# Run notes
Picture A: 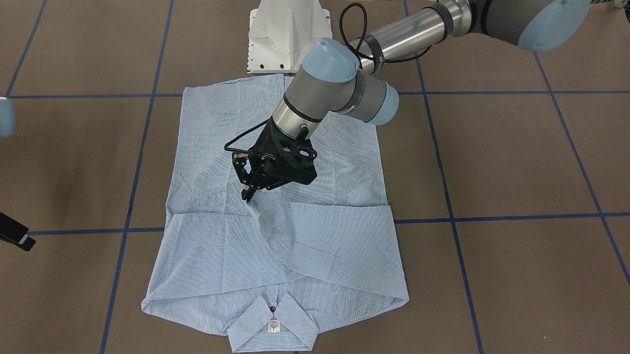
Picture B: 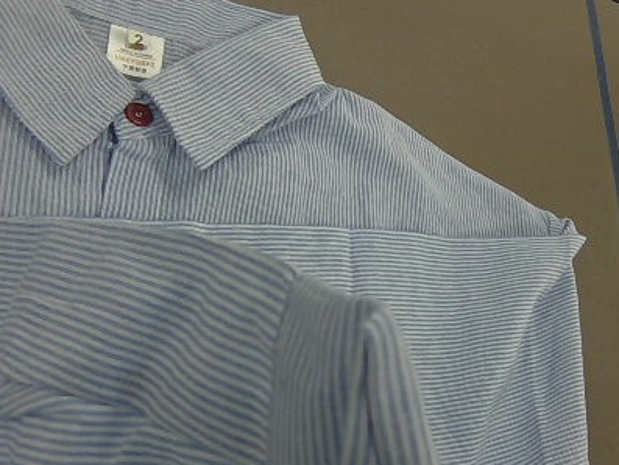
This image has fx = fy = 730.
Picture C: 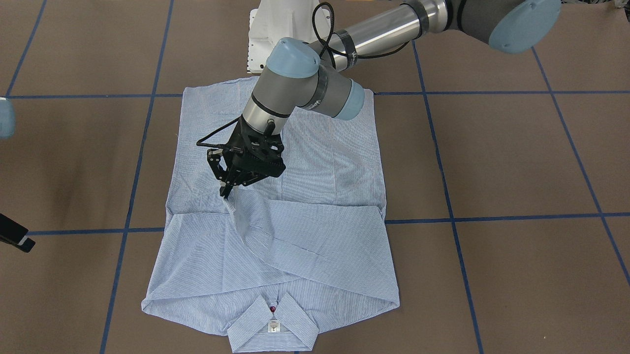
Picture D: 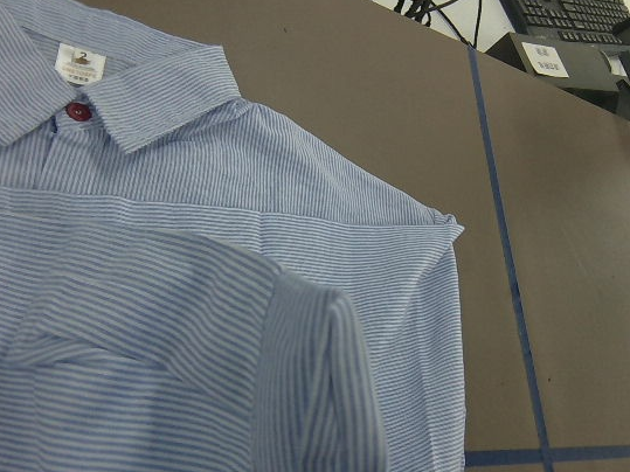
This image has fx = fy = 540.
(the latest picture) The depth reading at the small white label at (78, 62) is 331mm.
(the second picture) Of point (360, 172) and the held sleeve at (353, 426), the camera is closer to the held sleeve at (353, 426).
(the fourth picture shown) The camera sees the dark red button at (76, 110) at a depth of 314mm.
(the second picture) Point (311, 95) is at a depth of 391mm.
